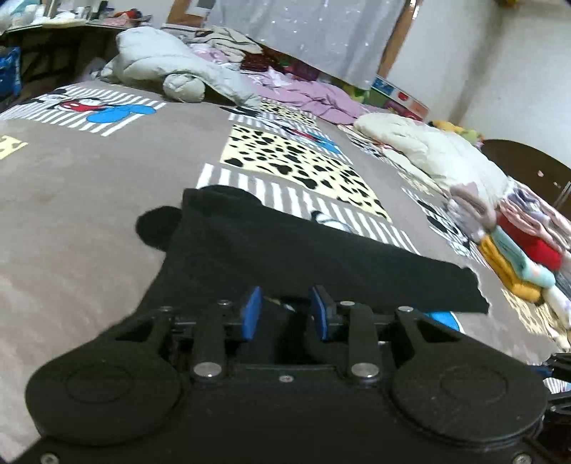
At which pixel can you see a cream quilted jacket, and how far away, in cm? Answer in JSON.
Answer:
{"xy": [428, 150], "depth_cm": 99.6}

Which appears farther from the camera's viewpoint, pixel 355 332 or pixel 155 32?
pixel 155 32

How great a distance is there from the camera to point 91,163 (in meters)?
0.242

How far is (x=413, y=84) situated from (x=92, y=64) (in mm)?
2200

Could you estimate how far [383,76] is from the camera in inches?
61.15

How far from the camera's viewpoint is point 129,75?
546 mm

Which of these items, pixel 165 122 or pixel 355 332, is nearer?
pixel 355 332

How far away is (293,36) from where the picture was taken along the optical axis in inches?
52.51

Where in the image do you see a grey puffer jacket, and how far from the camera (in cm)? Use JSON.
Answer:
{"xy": [167, 67], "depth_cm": 54.7}

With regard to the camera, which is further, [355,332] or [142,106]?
[142,106]

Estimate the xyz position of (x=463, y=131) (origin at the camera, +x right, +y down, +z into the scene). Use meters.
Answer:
(1.213, -0.672, 1.441)

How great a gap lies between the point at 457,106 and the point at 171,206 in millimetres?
2313

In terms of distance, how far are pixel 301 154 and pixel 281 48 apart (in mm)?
1268

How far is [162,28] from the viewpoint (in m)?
1.239

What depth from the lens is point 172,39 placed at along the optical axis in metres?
0.600

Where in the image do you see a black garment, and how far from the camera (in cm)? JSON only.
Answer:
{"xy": [285, 257], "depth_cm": 23.4}

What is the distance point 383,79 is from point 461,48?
83.1cm

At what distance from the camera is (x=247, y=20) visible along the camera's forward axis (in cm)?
122.6

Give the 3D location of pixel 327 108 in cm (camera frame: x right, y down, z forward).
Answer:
(20.9, -63.4, 128.1)

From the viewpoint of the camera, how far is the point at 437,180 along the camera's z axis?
3.134 feet
